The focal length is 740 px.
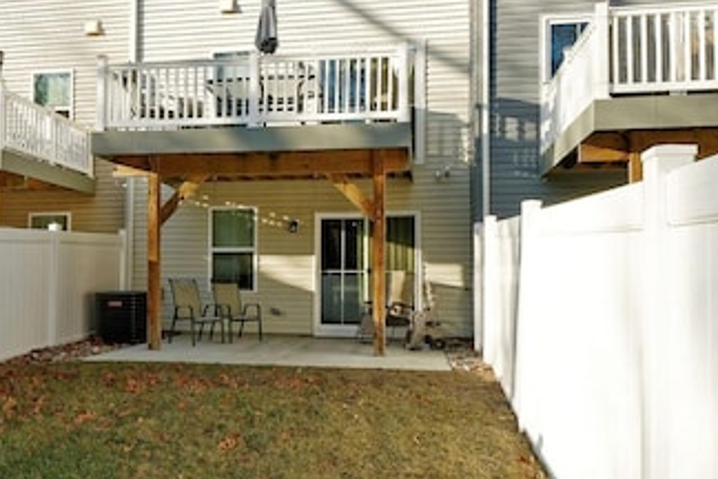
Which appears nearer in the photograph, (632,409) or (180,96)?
(632,409)

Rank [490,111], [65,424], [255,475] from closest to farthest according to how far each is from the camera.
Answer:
1. [255,475]
2. [65,424]
3. [490,111]

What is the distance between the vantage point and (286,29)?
11263mm

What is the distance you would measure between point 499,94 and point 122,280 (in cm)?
648

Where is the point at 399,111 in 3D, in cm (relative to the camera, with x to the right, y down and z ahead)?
(47, -152, 871)

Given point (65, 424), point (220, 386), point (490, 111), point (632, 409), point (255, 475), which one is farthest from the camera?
point (490, 111)

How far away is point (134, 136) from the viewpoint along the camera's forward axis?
8.84 m

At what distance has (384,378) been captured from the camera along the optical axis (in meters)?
7.88

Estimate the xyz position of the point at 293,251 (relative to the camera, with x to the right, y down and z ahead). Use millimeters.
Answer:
(-1035, 173, 11454)

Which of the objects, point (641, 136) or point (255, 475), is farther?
point (641, 136)

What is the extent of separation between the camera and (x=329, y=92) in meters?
8.98

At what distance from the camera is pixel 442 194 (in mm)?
11121

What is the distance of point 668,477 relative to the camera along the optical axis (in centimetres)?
240

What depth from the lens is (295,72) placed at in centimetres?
895

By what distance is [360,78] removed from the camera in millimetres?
9031

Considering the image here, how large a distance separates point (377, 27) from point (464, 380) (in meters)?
5.73

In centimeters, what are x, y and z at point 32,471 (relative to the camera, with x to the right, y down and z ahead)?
(-192, 135, 428)

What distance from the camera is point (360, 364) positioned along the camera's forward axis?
28.5ft

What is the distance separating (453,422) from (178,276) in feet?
22.6

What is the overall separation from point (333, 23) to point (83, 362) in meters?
6.17

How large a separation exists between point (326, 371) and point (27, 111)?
19.6 ft

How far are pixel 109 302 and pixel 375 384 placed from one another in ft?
15.6
